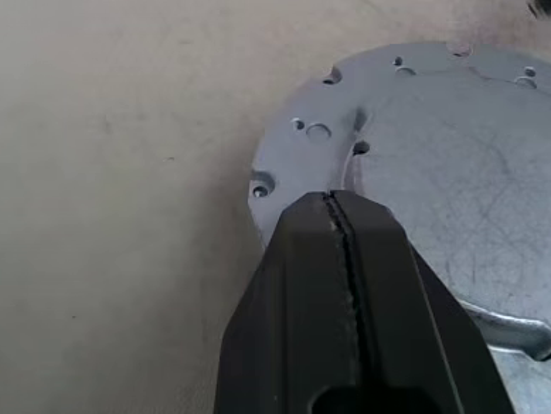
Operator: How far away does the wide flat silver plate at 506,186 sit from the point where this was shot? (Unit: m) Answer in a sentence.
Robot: The distance between the lens and the wide flat silver plate at 506,186 is 0.111 m.
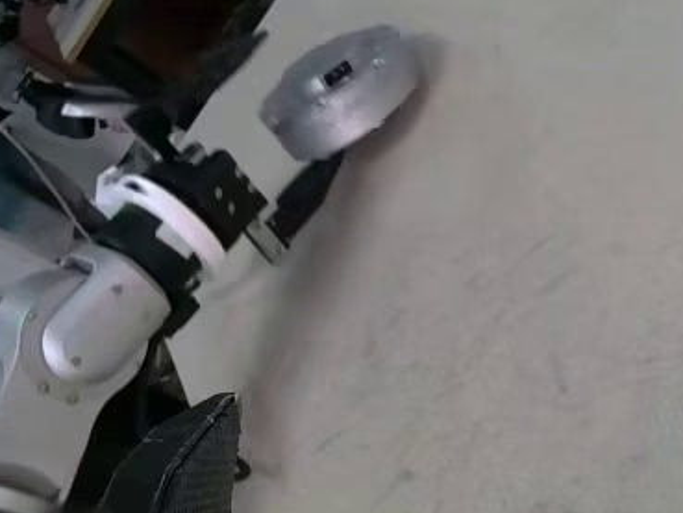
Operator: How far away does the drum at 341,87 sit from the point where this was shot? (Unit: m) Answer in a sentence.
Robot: The distance between the lens and the drum at 341,87 is 0.398 m.
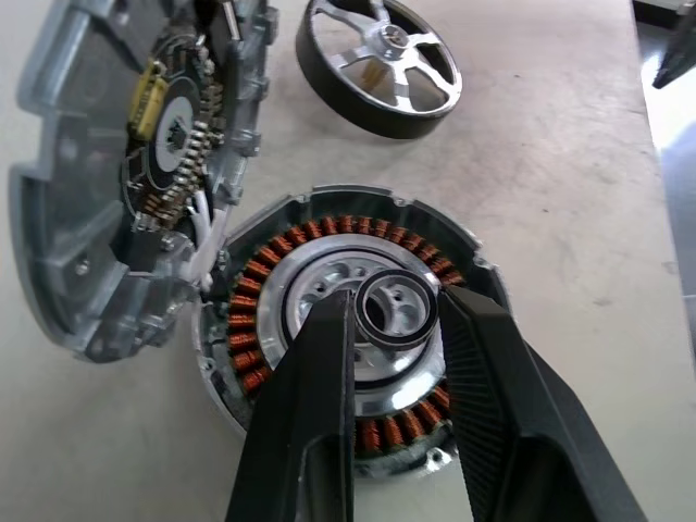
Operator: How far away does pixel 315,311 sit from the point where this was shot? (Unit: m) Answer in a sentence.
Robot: The distance between the lens and pixel 315,311 is 0.087 m.
